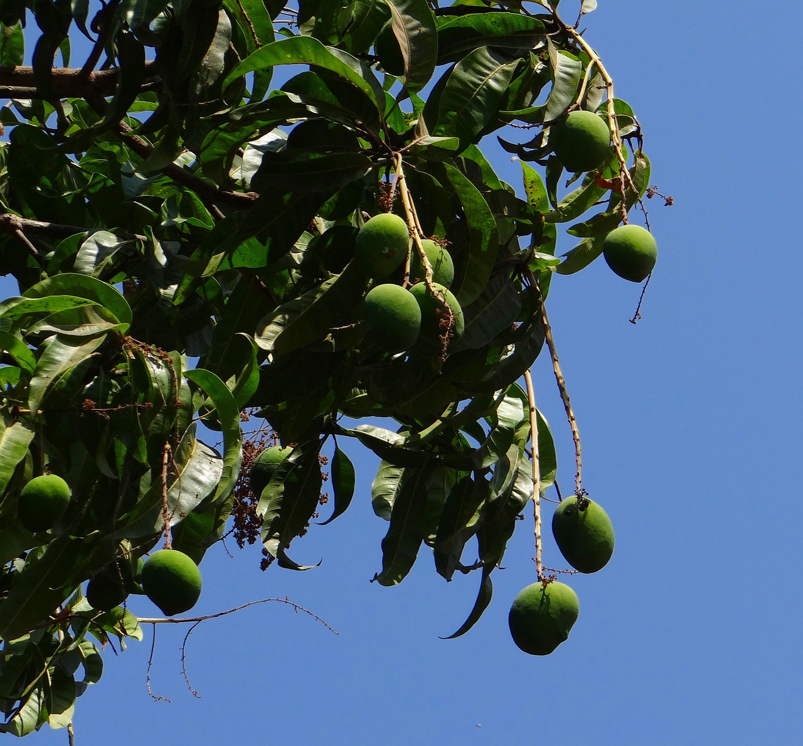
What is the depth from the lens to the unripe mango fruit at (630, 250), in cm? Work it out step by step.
Edges: (630, 224), (630, 281)
Actual span across the line of sight ~ 6.5 cm
Apparent span = 281 - 224 = 57 px
Focal length ~ 4750 px
Distance from the camera = focal length * actual span / apparent span = 4750 * 6.5 / 57 = 541.7 cm
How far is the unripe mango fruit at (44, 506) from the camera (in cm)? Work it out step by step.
Edges: (44, 474), (44, 531)
Actual span across the line of sight ~ 6.3 cm
Apparent span = 531 - 474 = 57 px
Distance from the camera = focal length * actual span / apparent span = 4750 * 6.3 / 57 = 525.0 cm
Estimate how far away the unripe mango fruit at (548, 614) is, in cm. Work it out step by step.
Edges: (544, 582), (544, 655)
Actual span across the line of sight ~ 8.4 cm
Apparent span = 655 - 582 = 73 px
Distance from the camera = focal length * actual span / apparent span = 4750 * 8.4 / 73 = 546.6 cm
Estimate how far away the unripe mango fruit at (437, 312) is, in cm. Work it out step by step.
Edges: (418, 282), (434, 342)
Actual span across the line of sight ~ 6.8 cm
Apparent span = sqrt((434 - 418)**2 + (342 - 282)**2) = 62 px
Distance from the camera = focal length * actual span / apparent span = 4750 * 6.8 / 62 = 521.0 cm
